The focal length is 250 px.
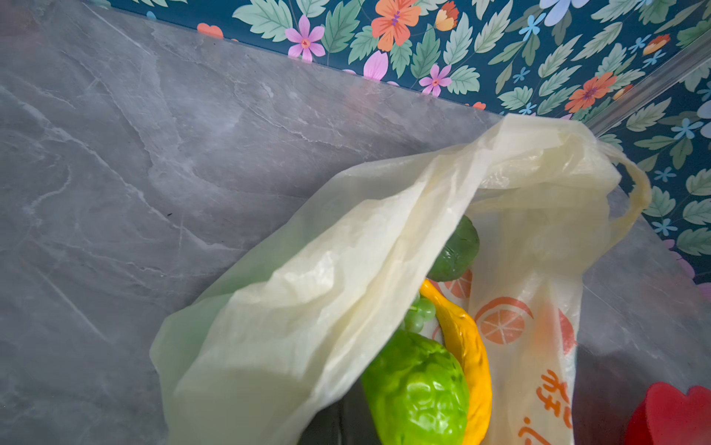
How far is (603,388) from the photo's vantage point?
0.861 ft

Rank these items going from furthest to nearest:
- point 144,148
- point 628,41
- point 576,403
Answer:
point 628,41
point 576,403
point 144,148

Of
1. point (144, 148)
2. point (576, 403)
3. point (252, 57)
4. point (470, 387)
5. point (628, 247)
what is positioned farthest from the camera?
point (628, 247)

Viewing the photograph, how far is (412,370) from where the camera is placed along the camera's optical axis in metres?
0.137

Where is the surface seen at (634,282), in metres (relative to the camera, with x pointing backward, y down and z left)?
(-0.378, 0.081, -0.447)

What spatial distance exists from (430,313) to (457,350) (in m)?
0.032

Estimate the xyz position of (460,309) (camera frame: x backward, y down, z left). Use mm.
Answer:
(-219, 69, -105)

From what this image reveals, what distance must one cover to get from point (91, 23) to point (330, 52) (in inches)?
11.22

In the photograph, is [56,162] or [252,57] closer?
[56,162]

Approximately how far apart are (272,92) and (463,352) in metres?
0.329

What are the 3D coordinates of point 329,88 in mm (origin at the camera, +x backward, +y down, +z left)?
(-352, -181, 17)

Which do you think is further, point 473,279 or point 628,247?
point 628,247

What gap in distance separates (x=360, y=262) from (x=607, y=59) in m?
0.710

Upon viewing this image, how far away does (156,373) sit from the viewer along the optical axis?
0.504 feet

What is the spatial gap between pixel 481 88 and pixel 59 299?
631 millimetres

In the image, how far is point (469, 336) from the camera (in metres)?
0.205

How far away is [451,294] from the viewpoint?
0.250 metres

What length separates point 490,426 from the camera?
184 mm

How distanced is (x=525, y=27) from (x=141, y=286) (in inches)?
23.85

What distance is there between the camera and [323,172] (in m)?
0.274

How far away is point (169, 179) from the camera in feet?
0.701

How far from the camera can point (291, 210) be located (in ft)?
0.781

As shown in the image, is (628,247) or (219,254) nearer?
(219,254)
